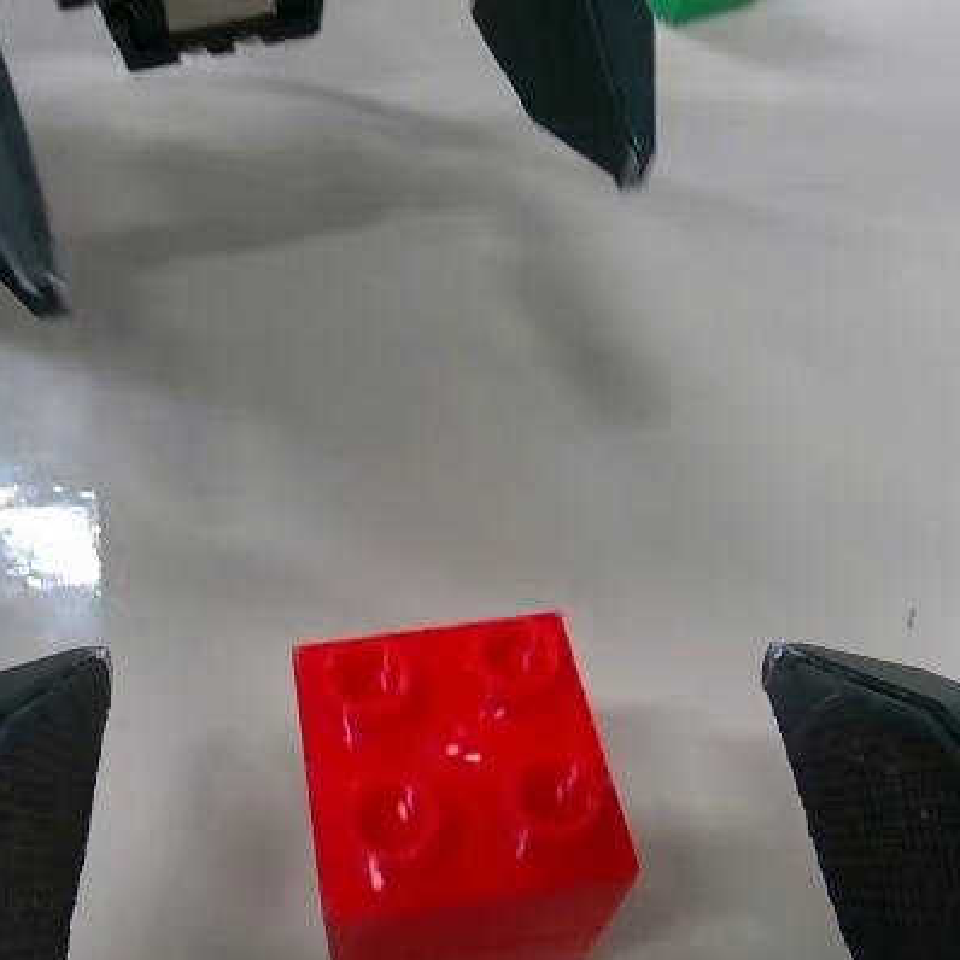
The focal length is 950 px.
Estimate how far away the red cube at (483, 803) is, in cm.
10.3
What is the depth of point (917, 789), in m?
0.07
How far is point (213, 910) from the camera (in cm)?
12.8
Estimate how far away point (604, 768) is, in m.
0.10
